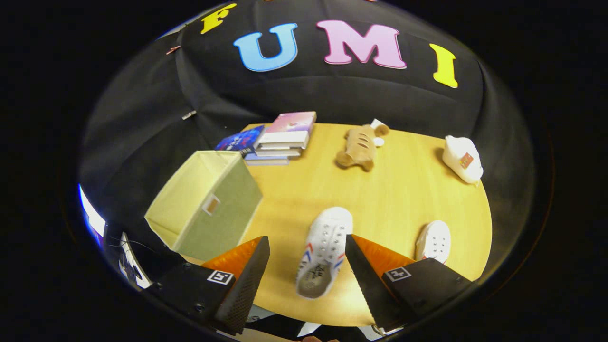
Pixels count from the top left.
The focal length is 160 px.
- distance camera point [210, 244]
- Approx. 24.7 centimeters
- Is point [275, 135] in excess of 90 centimeters from the lens?
- No
- Along the optical axis, what's the offset from the table @ [394, 199] to point [294, 165]?
- Approx. 16.7 centimeters
